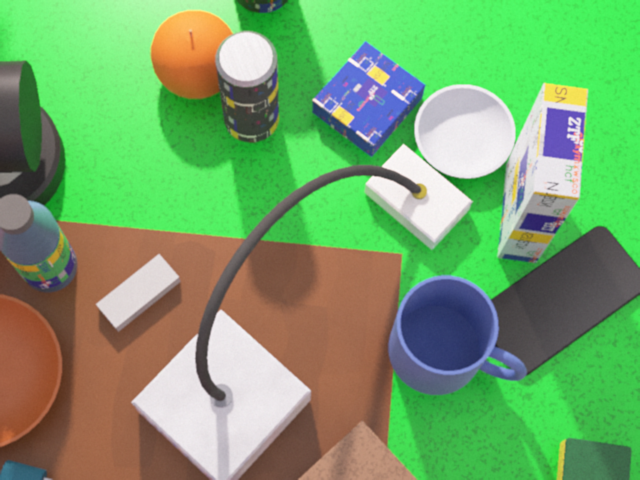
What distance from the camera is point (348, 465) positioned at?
40.36 inches

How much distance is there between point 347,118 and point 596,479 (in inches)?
15.54

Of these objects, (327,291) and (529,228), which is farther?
(327,291)

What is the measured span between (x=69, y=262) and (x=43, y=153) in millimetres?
108

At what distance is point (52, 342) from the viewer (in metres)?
1.06

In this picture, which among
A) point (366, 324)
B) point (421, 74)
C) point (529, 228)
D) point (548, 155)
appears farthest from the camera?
point (421, 74)

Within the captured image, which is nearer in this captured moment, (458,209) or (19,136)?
(19,136)

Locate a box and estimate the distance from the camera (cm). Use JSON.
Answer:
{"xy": [543, 173], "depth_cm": 95.2}

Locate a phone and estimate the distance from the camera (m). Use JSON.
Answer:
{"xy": [565, 297], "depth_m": 1.101}

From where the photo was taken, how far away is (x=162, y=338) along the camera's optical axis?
1090 mm

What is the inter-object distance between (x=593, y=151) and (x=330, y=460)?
0.39 meters

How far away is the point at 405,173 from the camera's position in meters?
1.11

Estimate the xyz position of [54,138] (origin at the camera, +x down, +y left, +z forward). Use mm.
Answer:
(-94, 245, 1110)

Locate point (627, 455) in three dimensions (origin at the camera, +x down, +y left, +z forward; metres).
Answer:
(0.186, -0.266, 1.039)

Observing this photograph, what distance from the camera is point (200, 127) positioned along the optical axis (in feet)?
3.79

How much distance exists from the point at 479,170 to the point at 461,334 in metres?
0.16

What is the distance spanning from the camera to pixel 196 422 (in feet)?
3.34

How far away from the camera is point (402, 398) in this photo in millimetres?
1079

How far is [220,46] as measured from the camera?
103.5 cm
